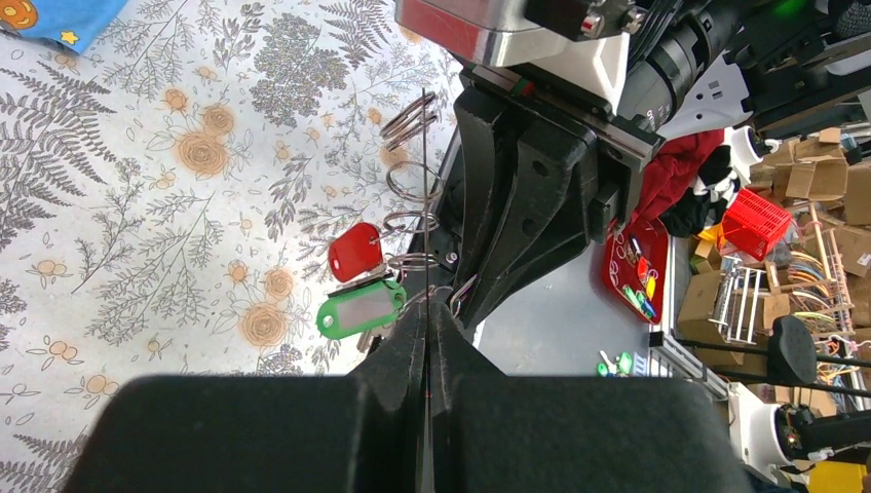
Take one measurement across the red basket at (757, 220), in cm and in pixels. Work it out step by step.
Actual size: about 34.7 cm
Edges: (740, 248), (768, 201)
Size in the image = sqrt((768 - 740)^2 + (248 - 201)^2) = 55 px
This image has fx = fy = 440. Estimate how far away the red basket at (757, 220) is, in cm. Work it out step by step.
Depth = focal length * actual size / size in the image = 440 * 34.7 / 55 = 277.6 cm
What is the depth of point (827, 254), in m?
2.94
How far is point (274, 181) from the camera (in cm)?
45.0
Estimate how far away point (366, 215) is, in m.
0.51
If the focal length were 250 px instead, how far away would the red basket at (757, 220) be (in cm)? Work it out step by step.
Depth = focal length * actual size / size in the image = 250 * 34.7 / 55 = 157.7 cm
